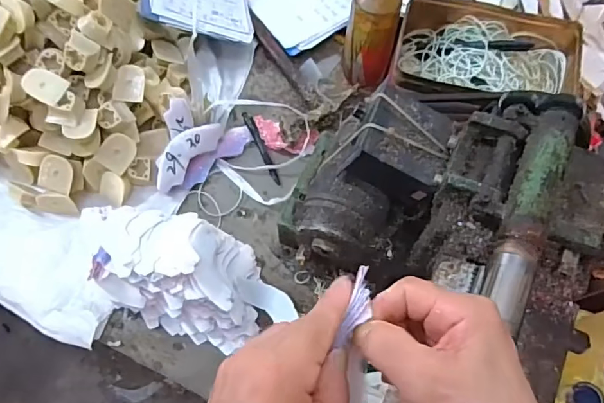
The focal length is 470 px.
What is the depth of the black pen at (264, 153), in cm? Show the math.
Opposite edges: (244, 112), (280, 185)
Physical size across the line of sight: about 11.9 cm
Apparent size = sqrt((280 - 244)^2 + (185 - 112)^2) = 81 px
Distance from the camera = focal length * physical size / apparent size = 470 * 11.9 / 81 = 69.0 cm
